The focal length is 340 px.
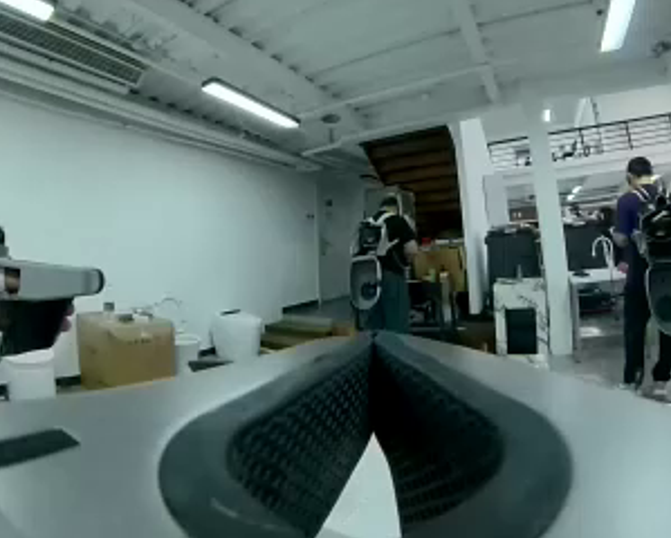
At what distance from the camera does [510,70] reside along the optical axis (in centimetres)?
252.0

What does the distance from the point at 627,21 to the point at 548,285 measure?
231.5 centimetres

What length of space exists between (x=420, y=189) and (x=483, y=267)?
56.51 inches

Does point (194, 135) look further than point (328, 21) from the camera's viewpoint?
Yes

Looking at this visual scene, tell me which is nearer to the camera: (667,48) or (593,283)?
(667,48)

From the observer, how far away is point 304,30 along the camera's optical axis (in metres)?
2.024

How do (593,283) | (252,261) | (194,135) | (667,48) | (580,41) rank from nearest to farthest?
(667,48) → (580,41) → (593,283) → (194,135) → (252,261)

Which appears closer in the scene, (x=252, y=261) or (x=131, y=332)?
(x=131, y=332)

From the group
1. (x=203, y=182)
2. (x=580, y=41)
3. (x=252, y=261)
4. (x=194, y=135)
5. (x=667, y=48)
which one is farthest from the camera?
(x=252, y=261)

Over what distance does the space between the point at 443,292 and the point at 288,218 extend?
2506 mm

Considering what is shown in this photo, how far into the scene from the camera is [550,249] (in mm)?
2809

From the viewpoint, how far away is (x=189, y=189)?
358.4cm

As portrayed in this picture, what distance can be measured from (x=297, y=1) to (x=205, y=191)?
2542 millimetres

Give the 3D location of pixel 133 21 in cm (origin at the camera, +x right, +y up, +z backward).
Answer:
(-147.0, 158.1, -173.8)

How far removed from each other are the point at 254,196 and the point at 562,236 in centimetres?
362.3

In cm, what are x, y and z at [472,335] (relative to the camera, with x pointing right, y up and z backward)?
(137.3, -72.4, -338.0)

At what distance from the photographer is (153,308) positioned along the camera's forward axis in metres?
3.307

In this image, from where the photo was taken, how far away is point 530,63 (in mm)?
2372

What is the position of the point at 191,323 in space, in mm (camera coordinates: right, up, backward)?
(-1564, -645, -3732)

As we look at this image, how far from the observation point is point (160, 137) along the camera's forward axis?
3.201 metres

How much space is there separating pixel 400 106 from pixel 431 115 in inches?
15.56

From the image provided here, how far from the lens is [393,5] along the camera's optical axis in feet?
5.644

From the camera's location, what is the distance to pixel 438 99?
10.384 ft
